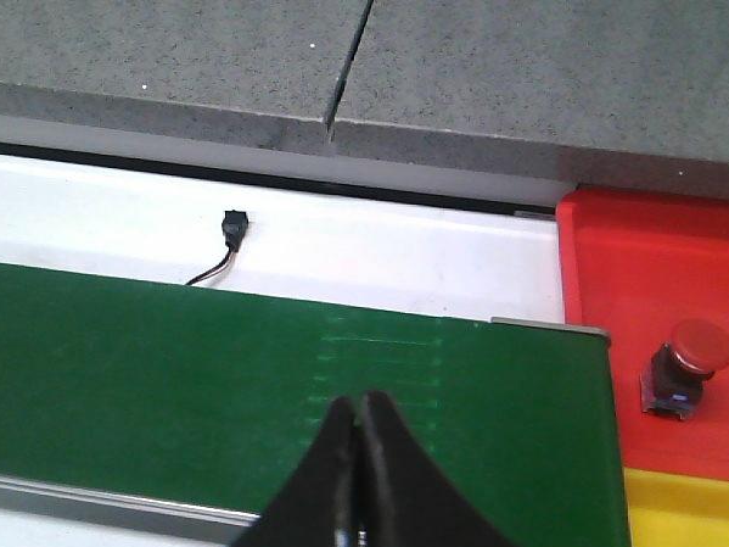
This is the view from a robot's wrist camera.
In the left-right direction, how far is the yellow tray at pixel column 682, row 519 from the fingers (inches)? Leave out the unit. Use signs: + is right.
8.0

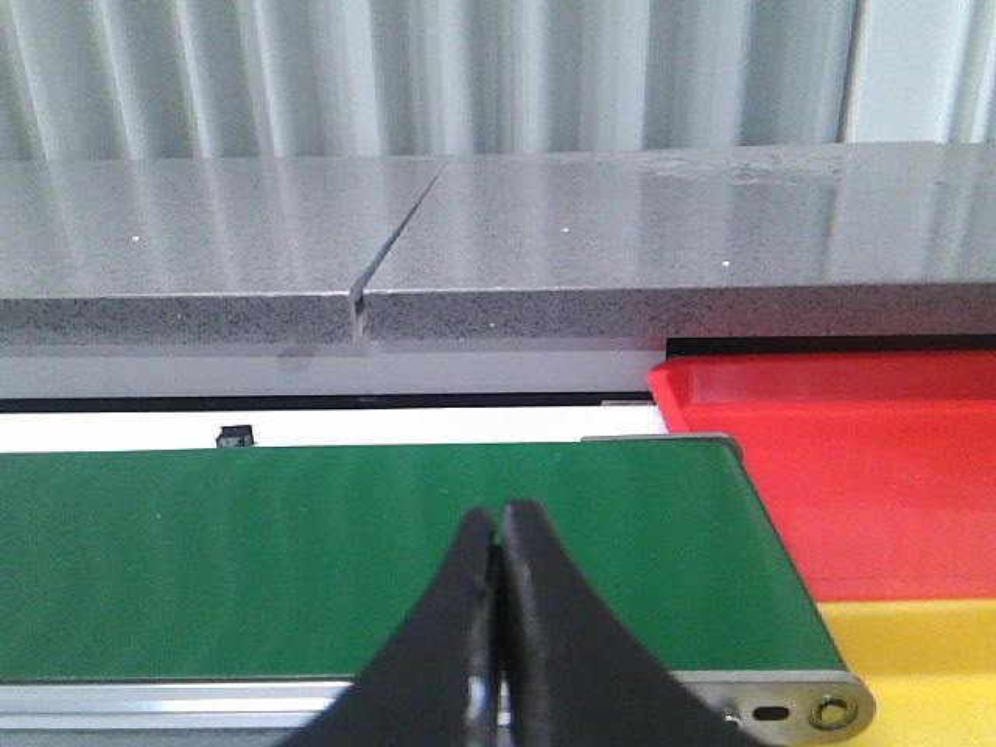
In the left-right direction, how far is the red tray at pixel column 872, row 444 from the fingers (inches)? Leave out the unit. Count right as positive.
9.3

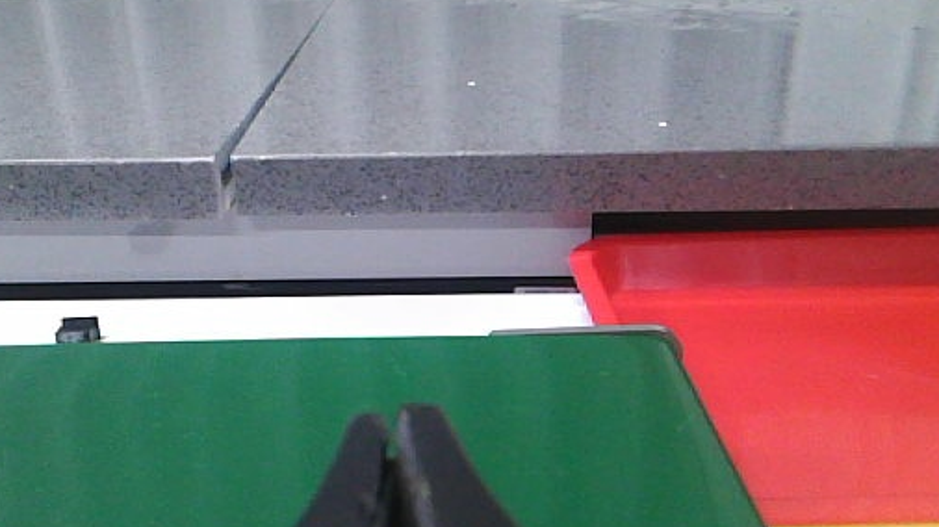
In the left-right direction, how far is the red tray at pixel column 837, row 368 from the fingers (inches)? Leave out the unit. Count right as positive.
8.9

